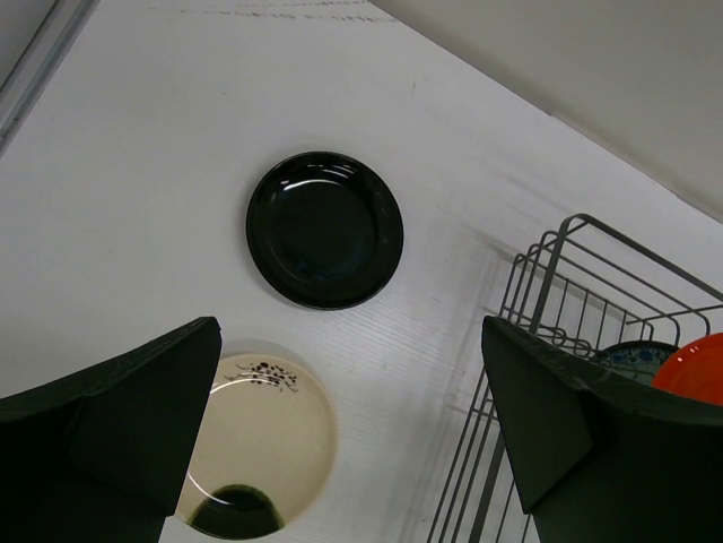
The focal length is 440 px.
extra depth of the surface at 607,101 over the surface at 125,440:
41.0 cm
extra depth of the surface at 243,86 over the surface at 49,264:
6.8 cm
extra depth of the surface at 680,97 over the surface at 111,162:
8.8 cm
